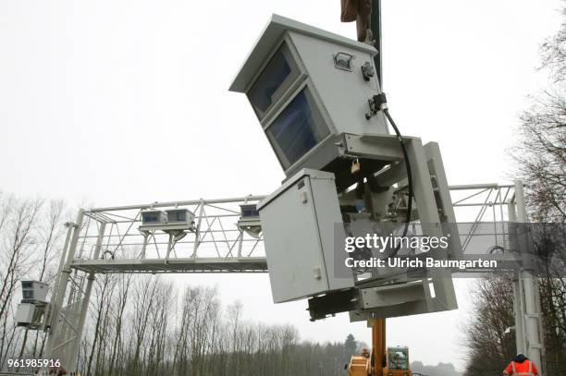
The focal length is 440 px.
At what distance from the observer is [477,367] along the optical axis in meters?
48.0

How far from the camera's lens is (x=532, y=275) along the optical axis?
10.8 meters

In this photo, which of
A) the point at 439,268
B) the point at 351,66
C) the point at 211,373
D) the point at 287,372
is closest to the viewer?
the point at 439,268

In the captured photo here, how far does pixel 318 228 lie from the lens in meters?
3.34

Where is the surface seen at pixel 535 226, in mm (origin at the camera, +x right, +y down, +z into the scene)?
(7162, 1104, 12398)

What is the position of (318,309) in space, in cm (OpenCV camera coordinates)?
(32, 109, 390)

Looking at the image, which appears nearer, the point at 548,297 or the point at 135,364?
the point at 548,297

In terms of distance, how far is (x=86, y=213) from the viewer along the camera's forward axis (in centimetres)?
1711

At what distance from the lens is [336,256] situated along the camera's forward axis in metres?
3.30

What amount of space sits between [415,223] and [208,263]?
36.9 ft

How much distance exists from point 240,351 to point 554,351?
93.5ft

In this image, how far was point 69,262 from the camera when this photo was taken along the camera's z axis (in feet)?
53.0

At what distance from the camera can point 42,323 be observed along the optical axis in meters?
15.8

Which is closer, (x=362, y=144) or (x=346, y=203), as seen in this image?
(x=362, y=144)

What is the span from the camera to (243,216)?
14.1m

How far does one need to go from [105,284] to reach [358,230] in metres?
30.0

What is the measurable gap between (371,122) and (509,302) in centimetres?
3512

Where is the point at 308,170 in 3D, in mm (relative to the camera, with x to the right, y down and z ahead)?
(204, -141, 3506)

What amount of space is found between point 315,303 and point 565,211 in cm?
1138

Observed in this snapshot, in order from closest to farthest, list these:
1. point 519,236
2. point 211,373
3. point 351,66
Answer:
point 351,66, point 519,236, point 211,373

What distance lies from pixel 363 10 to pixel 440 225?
2.67 meters

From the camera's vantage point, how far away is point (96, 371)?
85.7 ft

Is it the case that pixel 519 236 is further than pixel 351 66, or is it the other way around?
pixel 519 236
